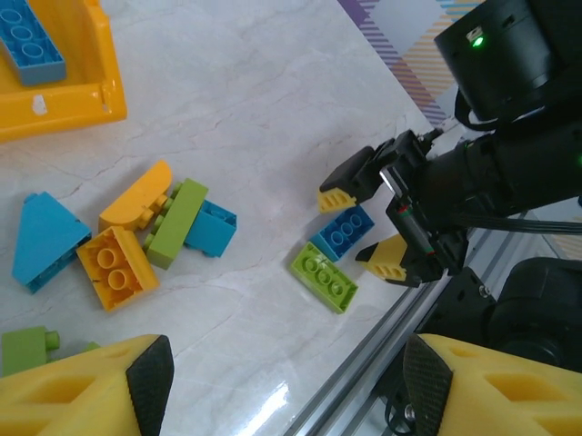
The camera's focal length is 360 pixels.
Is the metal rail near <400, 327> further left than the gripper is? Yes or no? No.
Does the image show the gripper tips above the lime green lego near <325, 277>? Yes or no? No.
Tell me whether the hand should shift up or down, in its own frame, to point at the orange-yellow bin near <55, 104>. Up.
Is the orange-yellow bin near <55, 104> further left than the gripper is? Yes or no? Yes.
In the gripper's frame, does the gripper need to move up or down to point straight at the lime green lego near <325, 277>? Down.
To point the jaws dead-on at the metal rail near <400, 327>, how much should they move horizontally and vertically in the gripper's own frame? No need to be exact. 0.11 m to the right; 0.18 m down.
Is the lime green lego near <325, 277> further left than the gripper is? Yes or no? No.
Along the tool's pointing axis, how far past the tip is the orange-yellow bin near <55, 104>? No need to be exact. Approx. 0.18 m.
